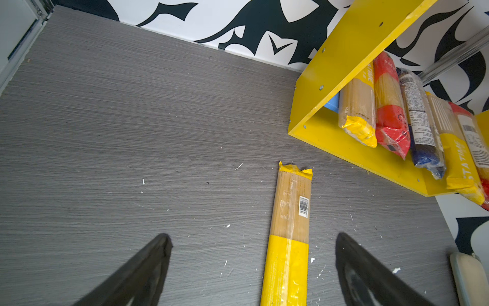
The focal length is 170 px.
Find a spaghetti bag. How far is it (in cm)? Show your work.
Position in the image: (357, 99)
Edge pixels: (339, 106), (375, 104)
Size in pixels = sqrt((375 - 339)^2 + (106 - 104)^2) = 36 px
Real size ≈ 7.0 cm
Depth = focal length * real size / size in pixels = 170 * 7.0 / 36 = 33.1 cm
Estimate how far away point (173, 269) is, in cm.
28.2
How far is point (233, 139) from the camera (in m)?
0.410
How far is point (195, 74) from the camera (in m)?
0.446
